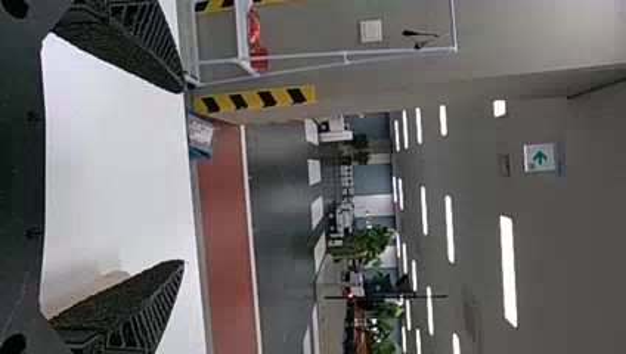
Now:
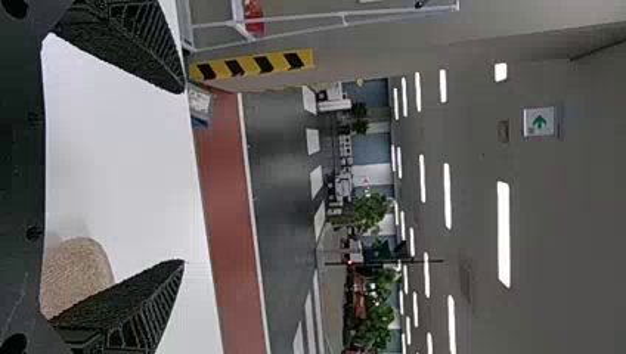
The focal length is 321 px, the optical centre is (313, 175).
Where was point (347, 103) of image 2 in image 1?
[349, 135]
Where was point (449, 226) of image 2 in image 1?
[452, 260]
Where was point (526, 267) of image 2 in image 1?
[533, 306]
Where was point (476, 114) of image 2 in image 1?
[476, 148]
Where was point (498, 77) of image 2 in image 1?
[497, 113]
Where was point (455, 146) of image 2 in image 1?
[457, 179]
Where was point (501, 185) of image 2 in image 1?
[504, 219]
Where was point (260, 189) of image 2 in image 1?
[260, 220]
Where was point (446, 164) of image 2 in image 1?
[448, 196]
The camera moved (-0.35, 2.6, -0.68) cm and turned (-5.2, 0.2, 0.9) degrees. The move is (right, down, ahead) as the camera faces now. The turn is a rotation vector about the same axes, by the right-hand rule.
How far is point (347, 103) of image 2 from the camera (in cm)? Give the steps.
Match in image 1: (349, 135)
Lens distortion: small
Without the rotation = (349, 135) rotated by (5.2, -0.2, -0.9) degrees = (348, 104)
Disparity in x = 348 - 347 = 1 px, too small to triangulate
Depth ~ 883.4 cm
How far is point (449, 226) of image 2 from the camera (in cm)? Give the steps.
Match in image 1: (452, 260)
Lens distortion: small
Without the rotation = (452, 260) rotated by (5.2, -0.2, -0.9) degrees = (449, 227)
Disparity in y = 227 - 226 = 1 px, too small to triangulate
Depth ~ 599.8 cm
